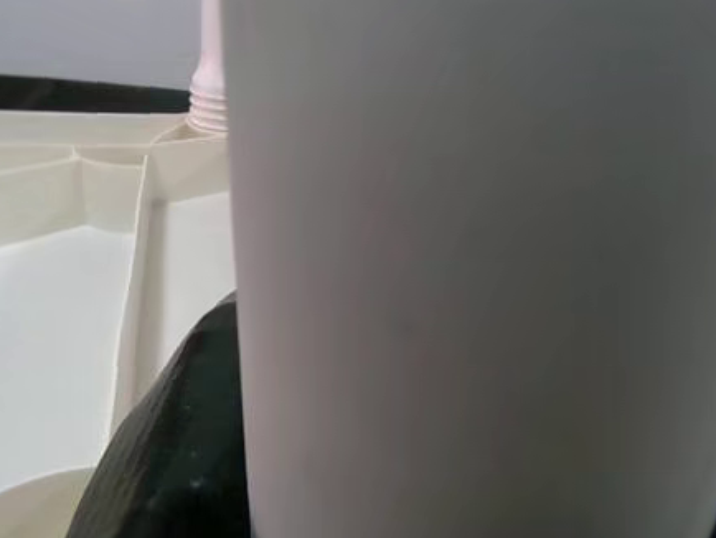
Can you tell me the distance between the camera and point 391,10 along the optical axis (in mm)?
43

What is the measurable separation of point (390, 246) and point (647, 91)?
20 millimetres

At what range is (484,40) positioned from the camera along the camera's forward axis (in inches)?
1.65

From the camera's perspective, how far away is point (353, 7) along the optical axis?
4.4 cm

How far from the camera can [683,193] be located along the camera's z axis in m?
0.046

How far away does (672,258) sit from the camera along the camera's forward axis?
4.9cm

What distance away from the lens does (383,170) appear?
4.7 centimetres

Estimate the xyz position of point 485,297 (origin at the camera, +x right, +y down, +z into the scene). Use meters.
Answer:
(0.009, 0.002, 0.050)

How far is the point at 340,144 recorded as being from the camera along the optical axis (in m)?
0.048

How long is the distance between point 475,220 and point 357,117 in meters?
0.011

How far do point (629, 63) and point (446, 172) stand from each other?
0.045 feet

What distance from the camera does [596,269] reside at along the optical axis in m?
0.048

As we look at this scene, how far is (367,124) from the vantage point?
46 mm

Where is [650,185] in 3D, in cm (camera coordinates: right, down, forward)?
(2.0, -0.6, 4.6)

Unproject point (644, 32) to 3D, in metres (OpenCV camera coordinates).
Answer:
(0.018, -0.015, 0.041)
